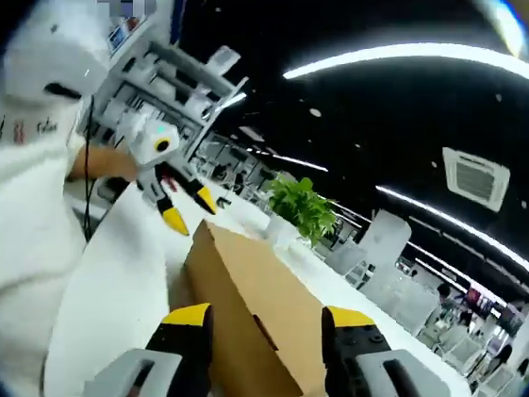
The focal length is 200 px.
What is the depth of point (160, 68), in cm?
234.2
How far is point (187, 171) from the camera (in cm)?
30.7
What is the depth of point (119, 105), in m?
1.60
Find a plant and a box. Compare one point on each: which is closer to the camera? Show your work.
Plant: at (294, 201), depth ≈ 82.4 cm
Box: at (267, 361), depth ≈ 12.1 cm
Compare the depths: 12.1 < 82.4
Closer: box
